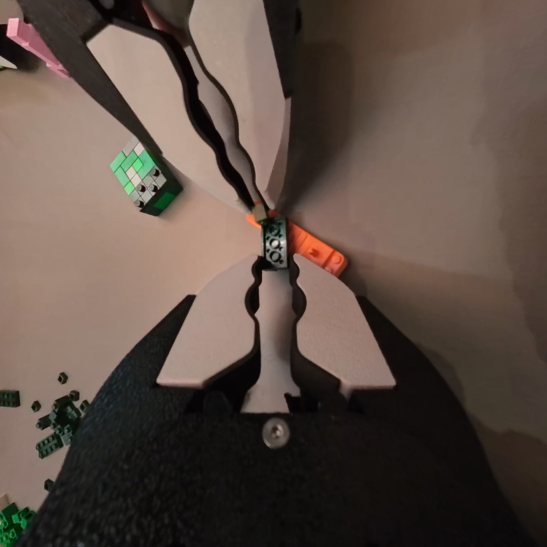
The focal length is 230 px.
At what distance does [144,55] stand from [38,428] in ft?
1.098

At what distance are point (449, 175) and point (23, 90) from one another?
388mm

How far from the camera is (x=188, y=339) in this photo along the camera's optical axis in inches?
2.96

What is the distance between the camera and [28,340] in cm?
23.4

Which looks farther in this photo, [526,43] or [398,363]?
[526,43]

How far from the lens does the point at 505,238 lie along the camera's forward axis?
11.6 cm

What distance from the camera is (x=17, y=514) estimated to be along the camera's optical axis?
0.230 meters

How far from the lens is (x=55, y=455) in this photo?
0.223m

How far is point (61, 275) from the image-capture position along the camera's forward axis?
0.219 meters

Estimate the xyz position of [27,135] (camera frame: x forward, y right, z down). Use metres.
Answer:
(0.232, -0.249, -0.140)

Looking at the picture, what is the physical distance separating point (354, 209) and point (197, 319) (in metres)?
0.109

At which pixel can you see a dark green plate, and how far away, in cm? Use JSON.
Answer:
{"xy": [275, 244], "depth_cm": 13.9}

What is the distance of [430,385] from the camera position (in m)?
0.063

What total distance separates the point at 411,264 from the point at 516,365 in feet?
0.226

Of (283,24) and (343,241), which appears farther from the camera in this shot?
(343,241)

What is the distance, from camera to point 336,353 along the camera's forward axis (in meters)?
0.071

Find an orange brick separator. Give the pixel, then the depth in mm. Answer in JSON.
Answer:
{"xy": [315, 250], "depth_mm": 134}

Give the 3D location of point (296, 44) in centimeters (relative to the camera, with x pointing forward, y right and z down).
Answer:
(14.7, 1.5, -14.7)
